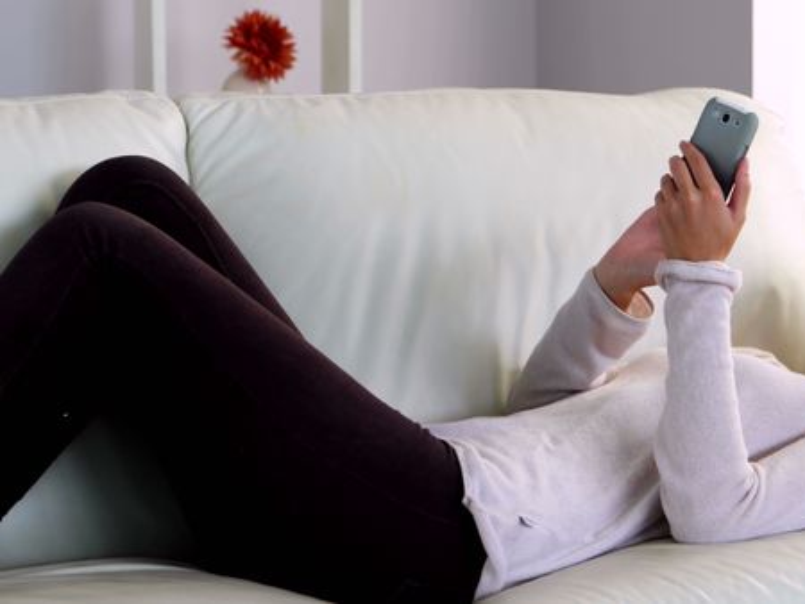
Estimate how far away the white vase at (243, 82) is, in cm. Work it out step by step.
Opposite edges: (223, 82), (270, 85)
True span ≈ 10.9 cm
Span in pixels = √((270 − 223)² + (85 − 82)²) = 47 px
Focal length ≈ 1650 px
Distance = focal length × true span ÷ span in pixels = 1650 × 10.9 ÷ 47 = 382.7 cm
